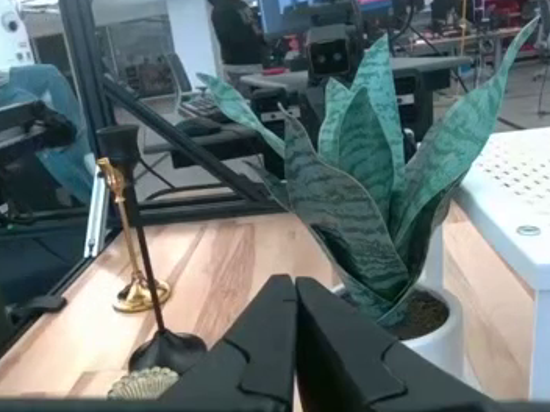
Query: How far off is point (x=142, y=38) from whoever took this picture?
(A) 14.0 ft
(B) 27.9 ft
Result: (A)
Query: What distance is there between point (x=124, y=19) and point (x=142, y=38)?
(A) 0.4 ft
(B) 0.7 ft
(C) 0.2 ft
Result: (B)
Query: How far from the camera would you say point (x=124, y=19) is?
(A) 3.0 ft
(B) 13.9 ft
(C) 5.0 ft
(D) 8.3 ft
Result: (B)
